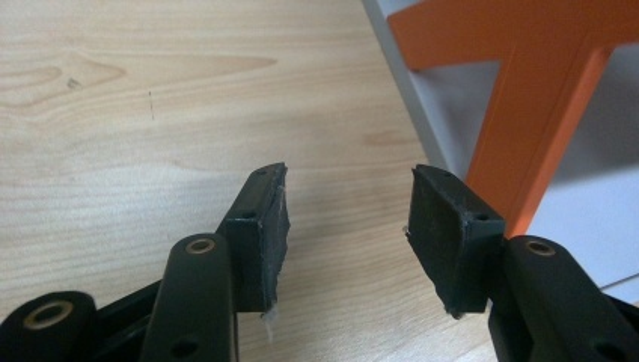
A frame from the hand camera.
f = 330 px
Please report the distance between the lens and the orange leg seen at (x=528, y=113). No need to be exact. 112 millimeters
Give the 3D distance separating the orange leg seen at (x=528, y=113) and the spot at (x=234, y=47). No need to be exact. 138 millimeters
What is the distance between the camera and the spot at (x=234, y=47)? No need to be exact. 169 millimeters
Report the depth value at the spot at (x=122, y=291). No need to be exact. 117 millimeters
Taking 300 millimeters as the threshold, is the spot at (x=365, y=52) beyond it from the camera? nope
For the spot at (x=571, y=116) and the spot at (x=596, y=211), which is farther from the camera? the spot at (x=596, y=211)
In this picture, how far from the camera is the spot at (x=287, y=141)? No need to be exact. 155 millimeters
